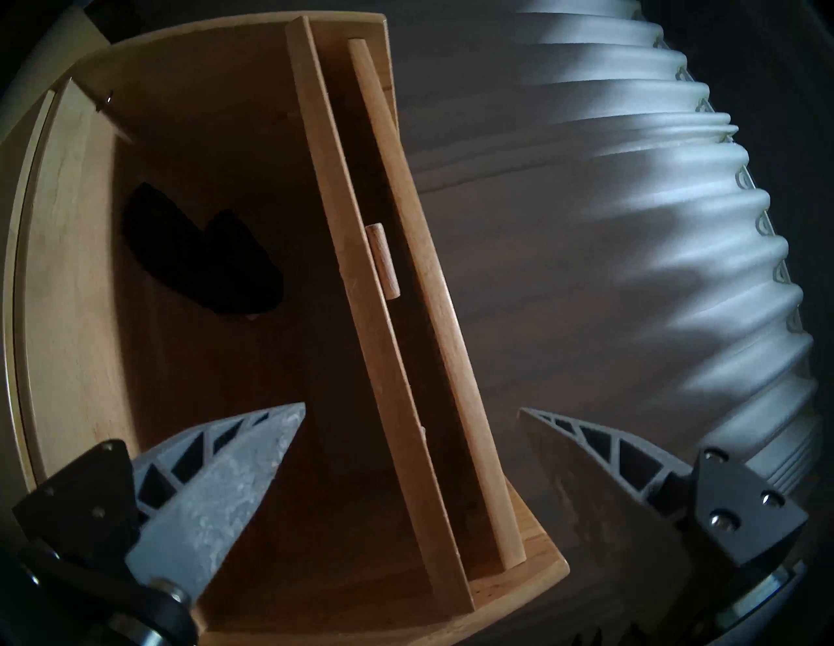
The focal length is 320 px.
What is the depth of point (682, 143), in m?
1.137
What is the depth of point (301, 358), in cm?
44.9
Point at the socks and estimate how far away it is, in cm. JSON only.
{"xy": [203, 257], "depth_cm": 25.2}
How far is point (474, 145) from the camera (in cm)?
109.4
